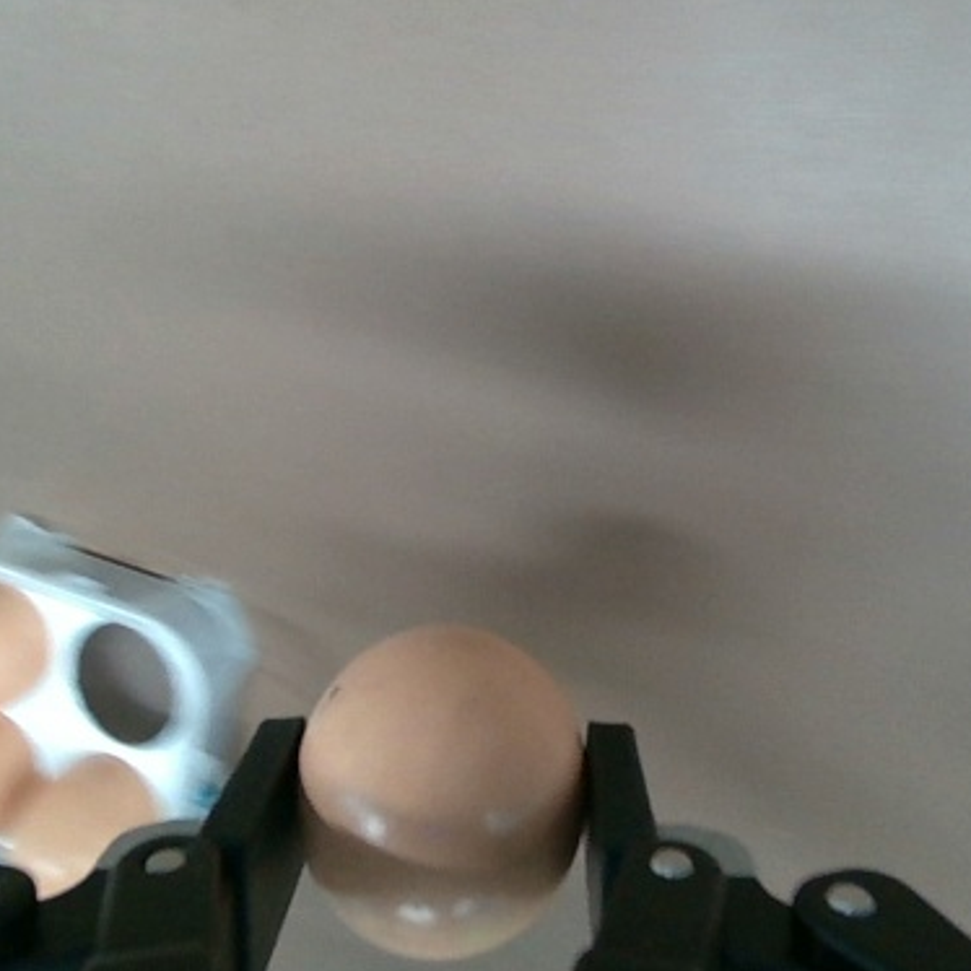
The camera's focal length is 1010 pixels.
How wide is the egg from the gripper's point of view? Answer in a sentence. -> The span of the egg from edge to edge is 3.8cm.
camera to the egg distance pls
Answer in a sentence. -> Relative to the camera, the egg sits at a depth of 13.3cm.
